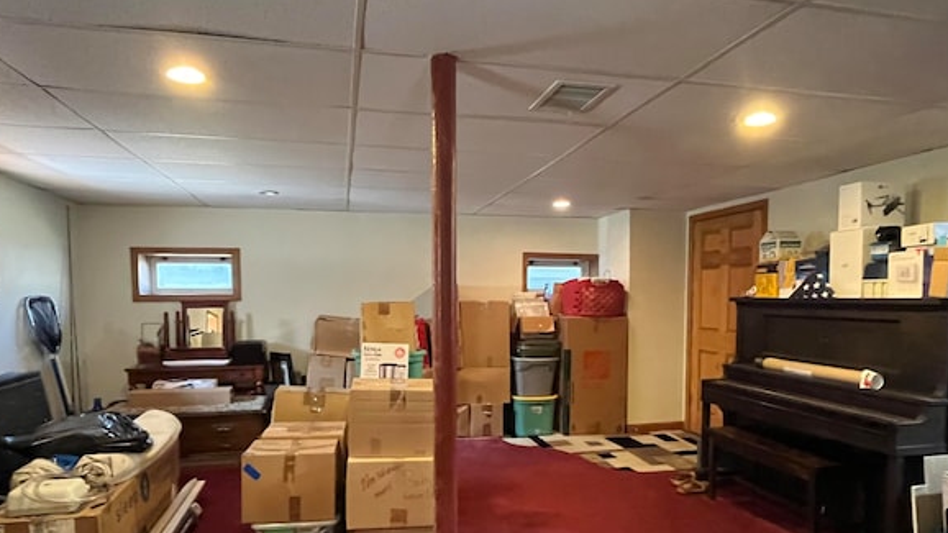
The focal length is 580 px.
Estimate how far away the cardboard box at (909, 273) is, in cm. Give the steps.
Opposite edges: (909, 248), (909, 298)
True size ≈ 24.5 cm
Apparent size = 298 - 248 = 50 px
Depth = focal length · true size / apparent size = 580 · 24.5 / 50 = 284.2 cm
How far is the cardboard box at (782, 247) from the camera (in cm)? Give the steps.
Opposite edges: (758, 247), (802, 247)
True size ≈ 29.6 cm
Apparent size = 802 - 758 = 44 px
Depth = focal length · true size / apparent size = 580 · 29.6 / 44 = 390.2 cm
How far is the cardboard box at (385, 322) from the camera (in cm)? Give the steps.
Opposite edges: (360, 325), (415, 325)
True size ≈ 30.2 cm
Apparent size = 415 - 360 = 55 px
Depth = focal length · true size / apparent size = 580 · 30.2 / 55 = 318.5 cm
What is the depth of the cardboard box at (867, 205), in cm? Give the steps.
Opposite edges: (837, 205), (905, 205)
True size ≈ 37.3 cm
Apparent size = 905 - 837 = 68 px
Depth = focal length · true size / apparent size = 580 · 37.3 / 68 = 318.1 cm
